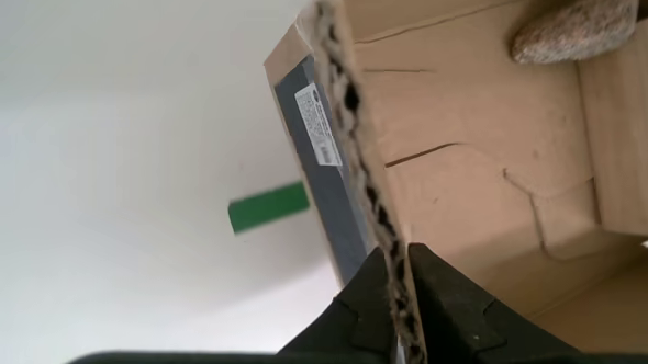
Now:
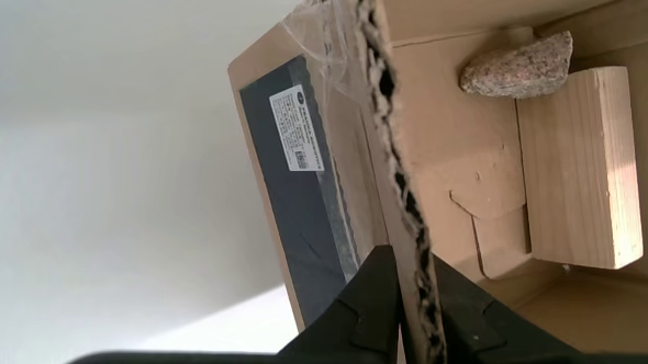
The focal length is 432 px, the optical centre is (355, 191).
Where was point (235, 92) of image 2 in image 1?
[272, 88]
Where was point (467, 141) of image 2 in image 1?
[520, 111]
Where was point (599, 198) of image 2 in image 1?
out of view
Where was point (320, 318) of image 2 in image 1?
on the gripper
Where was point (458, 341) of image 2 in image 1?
on the gripper
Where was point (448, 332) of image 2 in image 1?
on the gripper
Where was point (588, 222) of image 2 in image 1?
out of view
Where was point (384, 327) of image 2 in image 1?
on the gripper
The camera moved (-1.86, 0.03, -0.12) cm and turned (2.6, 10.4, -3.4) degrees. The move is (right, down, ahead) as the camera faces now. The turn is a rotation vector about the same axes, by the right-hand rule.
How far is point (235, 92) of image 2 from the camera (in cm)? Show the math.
Match in image 1: (272, 88)
Lens distortion: small
Without the rotation = (272, 88) rotated by (-2.6, -10.4, 3.4) degrees = (194, 96)
Parallax in x = 194 − 235 = -41 px
Pixels from centre = 194 − 355 = -161 px
Depth = (focal length × move right − pixels from centre × move ahead) / parallax = (432 × (-1.86) − (-161) × (-0.12)) / (-41) = (-803.52 − 19.32) / (-41) = -822.84 / (-41) = 20.1 cm
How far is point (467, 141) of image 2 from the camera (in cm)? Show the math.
Match in image 1: (520, 111)
Lens distortion: small
Without the rotation = (520, 111) rotated by (-2.6, -10.4, 3.4) degrees = (438, 142)
Parallax in x = 438 − 467 = -29 px
Pixels from centre = 438 − 355 = 83 px
Depth = (focal length × move right − pixels from centre × move ahead) / parallax = (432 × (-1.86) − 83 × (-0.12)) / (-29) = (-803.52 − (-9.96)) / (-29) = -793.56 / (-29) = 27.4 cm
